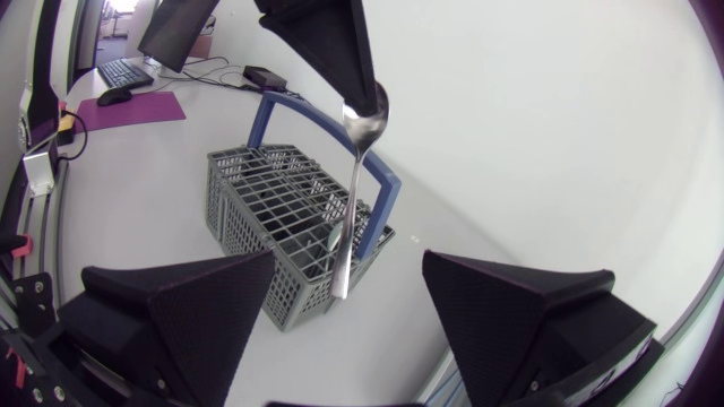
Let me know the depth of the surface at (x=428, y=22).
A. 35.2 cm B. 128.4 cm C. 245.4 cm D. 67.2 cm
D
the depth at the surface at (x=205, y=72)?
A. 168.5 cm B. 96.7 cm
B
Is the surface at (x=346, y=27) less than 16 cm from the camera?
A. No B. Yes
B
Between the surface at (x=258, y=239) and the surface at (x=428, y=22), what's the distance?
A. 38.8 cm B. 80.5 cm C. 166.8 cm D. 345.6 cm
B
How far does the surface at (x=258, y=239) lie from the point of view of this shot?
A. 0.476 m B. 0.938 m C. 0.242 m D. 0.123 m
C
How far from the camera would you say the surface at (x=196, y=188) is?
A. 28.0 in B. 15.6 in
B
